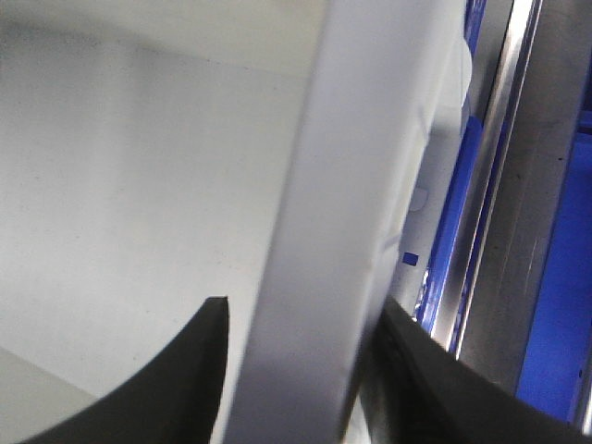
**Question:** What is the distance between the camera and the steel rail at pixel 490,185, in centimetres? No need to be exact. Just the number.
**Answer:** 30

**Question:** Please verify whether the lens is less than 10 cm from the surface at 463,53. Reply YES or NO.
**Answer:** NO

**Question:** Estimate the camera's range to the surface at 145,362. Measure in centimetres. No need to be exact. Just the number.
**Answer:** 31

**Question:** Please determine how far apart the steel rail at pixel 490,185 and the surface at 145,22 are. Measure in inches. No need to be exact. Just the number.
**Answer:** 9

